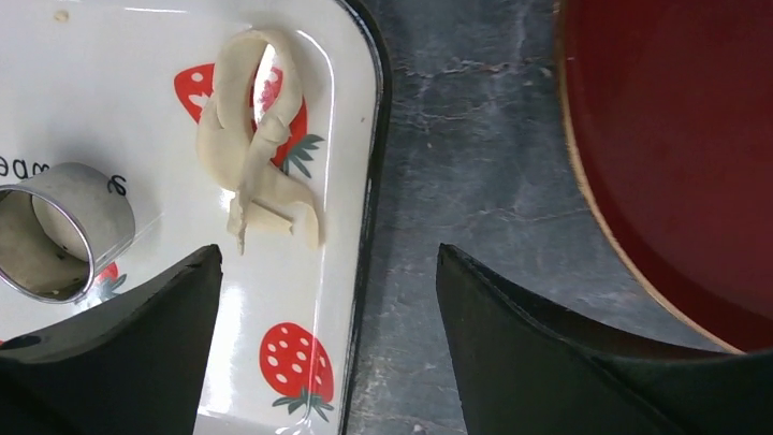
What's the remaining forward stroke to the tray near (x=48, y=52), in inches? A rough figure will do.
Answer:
about 4 inches
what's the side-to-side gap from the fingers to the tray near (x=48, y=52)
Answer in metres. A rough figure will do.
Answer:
0.13 metres left
